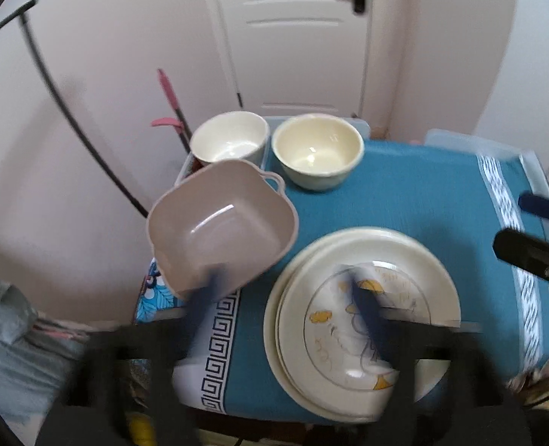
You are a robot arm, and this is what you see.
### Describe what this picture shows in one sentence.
Several bowls and a couple of stacked plates sit on a small table with a blue cloth, in front of a white door, with blurry dark gripper parts in the foreground.

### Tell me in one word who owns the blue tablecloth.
Unknown

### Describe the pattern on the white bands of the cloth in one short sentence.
The white bands have a dark, angular Greek key style pattern.

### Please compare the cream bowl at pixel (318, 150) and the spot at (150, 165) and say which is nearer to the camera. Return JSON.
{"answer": "cream bowl at pixel (318, 150)"}

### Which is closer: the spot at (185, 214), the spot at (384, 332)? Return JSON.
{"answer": "spot at (384, 332)"}

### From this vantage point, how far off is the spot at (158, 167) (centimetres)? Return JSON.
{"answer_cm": 74.9}

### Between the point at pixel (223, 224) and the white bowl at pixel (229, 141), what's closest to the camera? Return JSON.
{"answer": "point at pixel (223, 224)"}

